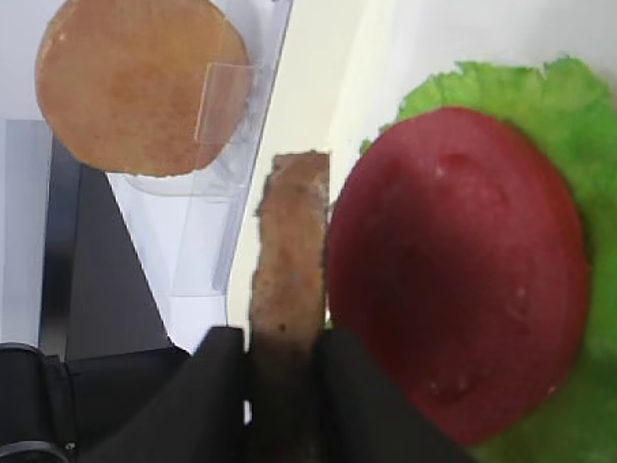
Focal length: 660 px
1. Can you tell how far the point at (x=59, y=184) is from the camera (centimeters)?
Its depth is about 82.7 cm.
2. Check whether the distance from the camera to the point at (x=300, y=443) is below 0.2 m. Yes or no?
Yes.
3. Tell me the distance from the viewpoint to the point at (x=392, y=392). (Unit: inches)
The depth is 3.6 in.
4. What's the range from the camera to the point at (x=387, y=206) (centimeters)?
It's 17.9 cm away.
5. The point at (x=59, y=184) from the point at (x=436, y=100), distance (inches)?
Estimated: 29.1 in.
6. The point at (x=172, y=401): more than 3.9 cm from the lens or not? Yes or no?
Yes.
